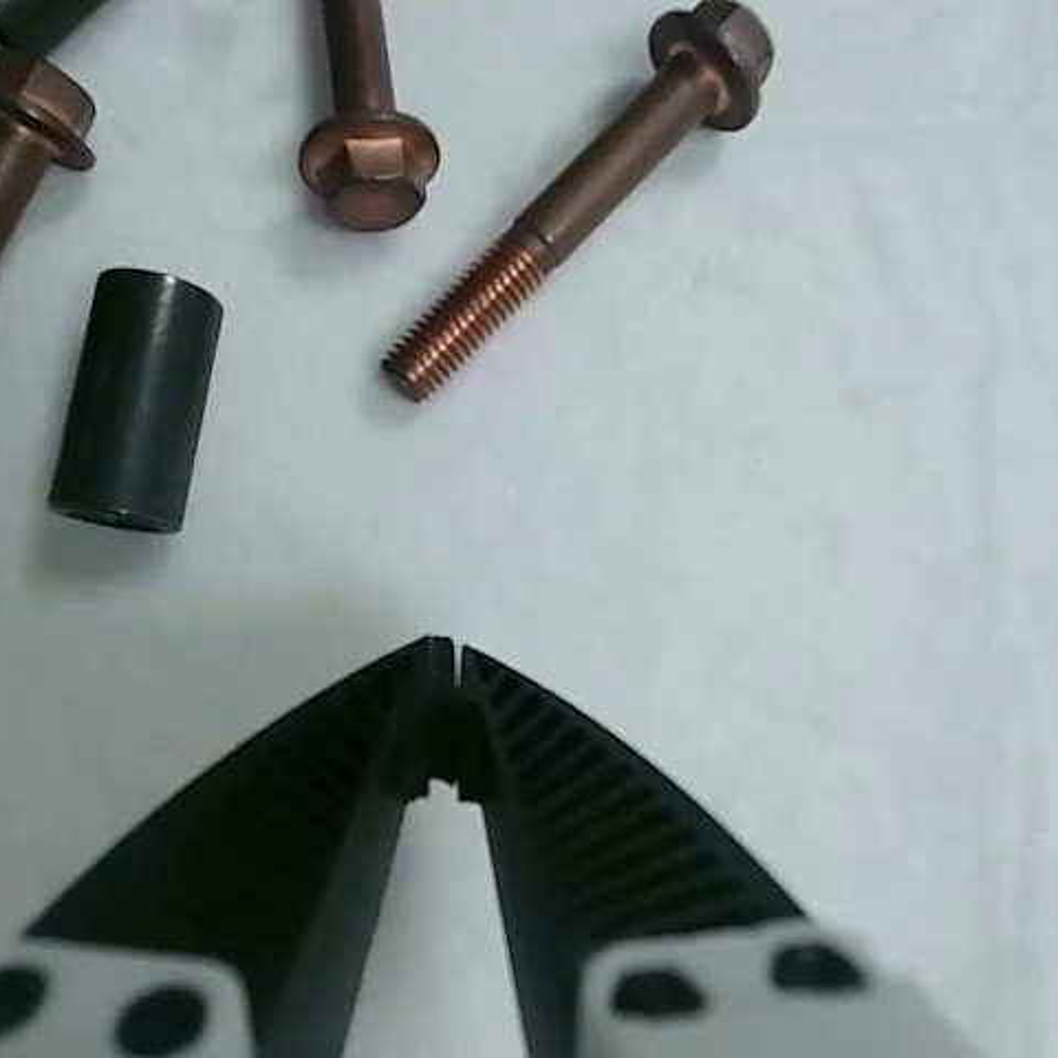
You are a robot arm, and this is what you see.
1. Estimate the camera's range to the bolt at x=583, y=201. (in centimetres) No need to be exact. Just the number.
14
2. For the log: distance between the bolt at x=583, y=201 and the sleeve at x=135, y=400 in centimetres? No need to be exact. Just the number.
7
